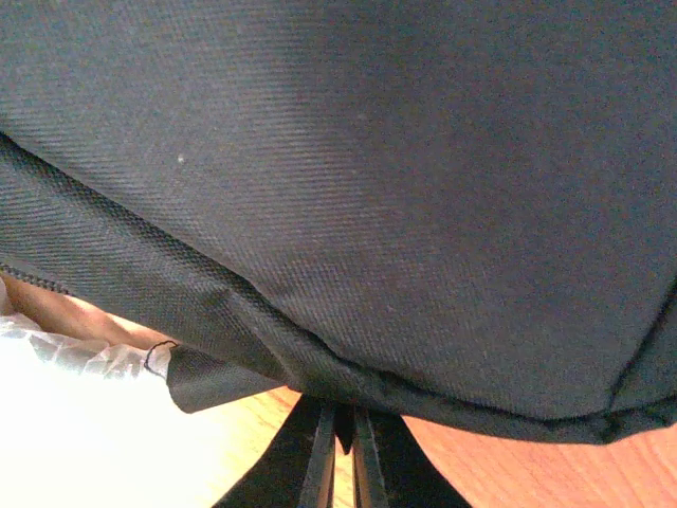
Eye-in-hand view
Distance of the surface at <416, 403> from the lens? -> 8.0 centimeters
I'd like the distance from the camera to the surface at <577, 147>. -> 8.7 centimeters
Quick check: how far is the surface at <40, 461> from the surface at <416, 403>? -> 12.8 centimeters
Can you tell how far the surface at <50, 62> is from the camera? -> 6.2 centimeters
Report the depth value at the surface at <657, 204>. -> 9.3 centimeters
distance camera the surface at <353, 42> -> 6.7 centimeters
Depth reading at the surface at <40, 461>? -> 13.2 centimeters
